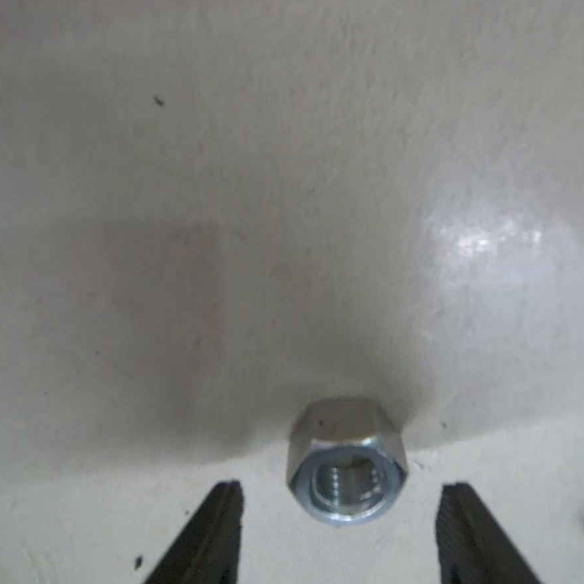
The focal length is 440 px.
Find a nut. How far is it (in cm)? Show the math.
Position in the image: (346, 456)
Edge pixels: (347, 398), (347, 523)
Apparent size = 523 − 398 = 125 px
Real size ≈ 2.6 cm
Distance = focal length × real size / apparent size = 440 × 2.6 / 125 = 9.2 cm
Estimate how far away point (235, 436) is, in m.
0.099
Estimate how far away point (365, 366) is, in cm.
9.3
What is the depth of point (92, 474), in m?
0.102
